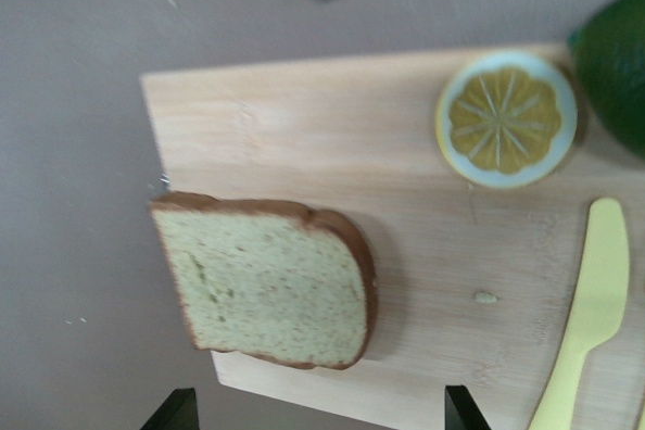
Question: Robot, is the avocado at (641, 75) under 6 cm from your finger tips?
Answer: Nope

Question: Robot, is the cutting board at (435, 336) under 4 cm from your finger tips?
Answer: Nope

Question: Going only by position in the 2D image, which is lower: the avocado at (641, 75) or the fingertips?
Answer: The fingertips

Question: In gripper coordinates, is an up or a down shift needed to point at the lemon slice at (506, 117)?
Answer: Up

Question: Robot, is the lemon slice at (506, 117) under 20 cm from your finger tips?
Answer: Yep

